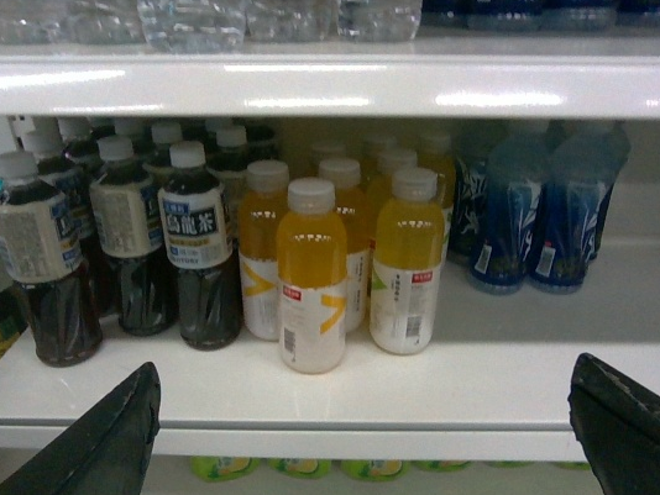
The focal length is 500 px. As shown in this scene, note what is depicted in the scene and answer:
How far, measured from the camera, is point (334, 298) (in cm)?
43.7

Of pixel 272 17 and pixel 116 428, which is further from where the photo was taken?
pixel 272 17

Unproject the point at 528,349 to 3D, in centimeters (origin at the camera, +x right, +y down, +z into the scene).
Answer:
(20.8, 10.8, 52.0)

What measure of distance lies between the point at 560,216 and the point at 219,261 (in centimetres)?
39.1

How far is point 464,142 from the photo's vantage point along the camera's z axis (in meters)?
0.615

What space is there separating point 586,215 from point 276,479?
512mm

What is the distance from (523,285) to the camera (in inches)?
24.86

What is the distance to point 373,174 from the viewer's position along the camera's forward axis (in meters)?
0.530

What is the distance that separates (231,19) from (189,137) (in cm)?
24.8

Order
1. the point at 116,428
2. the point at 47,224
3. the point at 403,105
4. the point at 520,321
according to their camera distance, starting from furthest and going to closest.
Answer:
the point at 520,321 > the point at 47,224 > the point at 403,105 > the point at 116,428

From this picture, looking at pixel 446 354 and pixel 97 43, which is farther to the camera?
pixel 446 354

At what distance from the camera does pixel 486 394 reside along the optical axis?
460 mm

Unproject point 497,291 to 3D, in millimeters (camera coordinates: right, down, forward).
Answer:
(204, 55, 608)

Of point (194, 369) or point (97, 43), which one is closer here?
point (97, 43)

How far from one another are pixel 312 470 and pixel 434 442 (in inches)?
11.18

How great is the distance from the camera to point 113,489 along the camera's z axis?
78mm

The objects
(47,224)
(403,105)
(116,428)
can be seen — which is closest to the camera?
(116,428)

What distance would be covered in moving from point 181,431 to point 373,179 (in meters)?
0.297

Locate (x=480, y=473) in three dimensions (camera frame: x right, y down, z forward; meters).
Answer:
(0.205, 0.311, 0.671)

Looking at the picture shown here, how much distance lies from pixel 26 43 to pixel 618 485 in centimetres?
42.3

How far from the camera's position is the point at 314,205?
15.97 inches

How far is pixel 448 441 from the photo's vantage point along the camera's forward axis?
42.9 centimetres

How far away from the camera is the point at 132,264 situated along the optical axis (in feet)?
1.583
